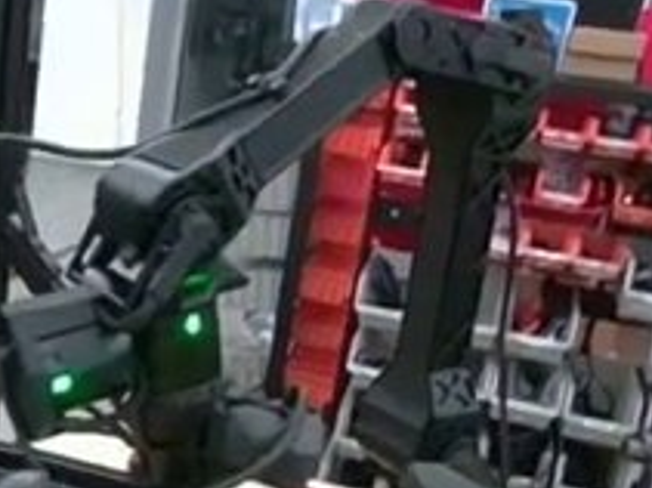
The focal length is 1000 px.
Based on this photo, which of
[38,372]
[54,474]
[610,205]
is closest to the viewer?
[38,372]

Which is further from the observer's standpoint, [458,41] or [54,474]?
[54,474]

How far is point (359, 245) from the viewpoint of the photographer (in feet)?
9.182

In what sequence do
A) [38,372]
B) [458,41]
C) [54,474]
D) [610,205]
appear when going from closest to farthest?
[38,372], [458,41], [54,474], [610,205]

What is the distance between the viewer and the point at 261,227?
314.6 cm

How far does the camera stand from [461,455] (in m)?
0.707

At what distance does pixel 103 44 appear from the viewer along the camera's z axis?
5.488 m

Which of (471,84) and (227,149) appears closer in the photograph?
(227,149)

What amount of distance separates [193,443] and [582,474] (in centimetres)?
213.2

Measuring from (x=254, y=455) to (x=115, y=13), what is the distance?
5197 mm

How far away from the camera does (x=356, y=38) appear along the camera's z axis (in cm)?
61.3

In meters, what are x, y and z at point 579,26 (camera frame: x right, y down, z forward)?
(0.540, -0.476, 2.428)

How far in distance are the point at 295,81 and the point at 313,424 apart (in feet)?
0.667

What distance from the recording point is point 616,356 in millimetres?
2508

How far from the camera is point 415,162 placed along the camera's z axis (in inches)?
102.64

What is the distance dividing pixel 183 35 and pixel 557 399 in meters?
3.572

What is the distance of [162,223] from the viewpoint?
1.732 feet

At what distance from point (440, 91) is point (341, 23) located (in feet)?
0.278

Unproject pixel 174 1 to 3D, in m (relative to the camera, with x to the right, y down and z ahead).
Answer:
(-0.841, -1.310, 5.489)

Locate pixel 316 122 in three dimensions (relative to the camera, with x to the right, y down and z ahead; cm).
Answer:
(-0.9, -6.9, 59.4)

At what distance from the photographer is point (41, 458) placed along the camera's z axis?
86.1 centimetres

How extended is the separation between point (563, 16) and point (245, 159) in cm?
196.0
